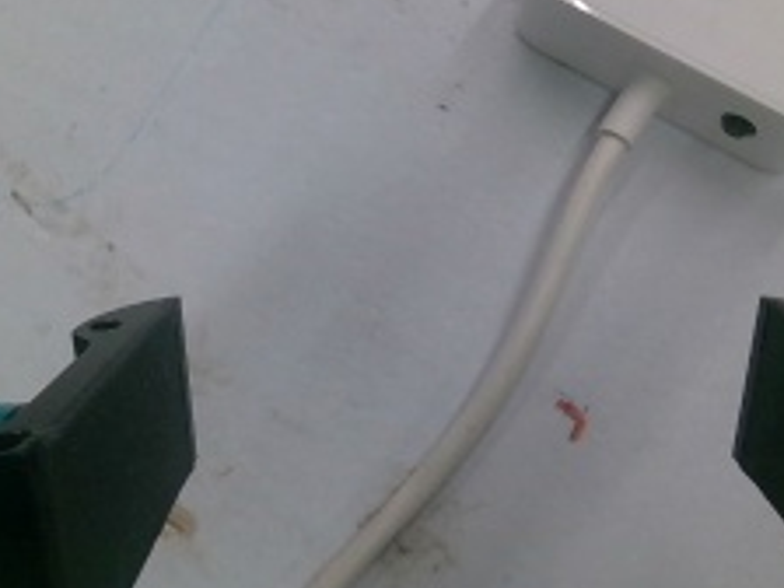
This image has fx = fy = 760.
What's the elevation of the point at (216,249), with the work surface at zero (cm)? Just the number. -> 0.0
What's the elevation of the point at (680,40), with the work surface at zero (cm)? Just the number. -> 2.9
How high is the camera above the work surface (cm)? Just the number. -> 20.3
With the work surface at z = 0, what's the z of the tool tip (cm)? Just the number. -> 8.9
